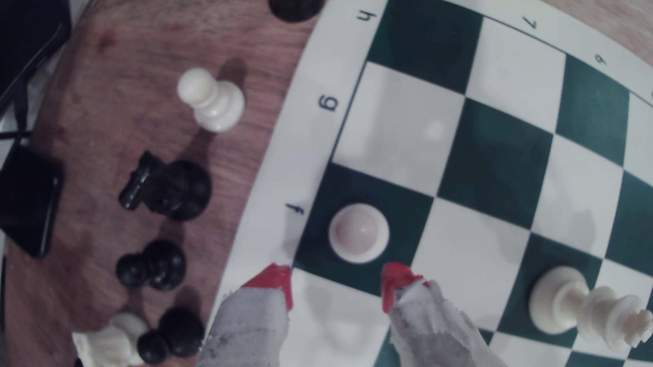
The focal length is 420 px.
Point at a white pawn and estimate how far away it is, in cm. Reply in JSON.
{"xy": [358, 233], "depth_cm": 12.7}
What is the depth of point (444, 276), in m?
0.136
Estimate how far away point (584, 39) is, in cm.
14.1
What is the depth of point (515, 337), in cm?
13.2
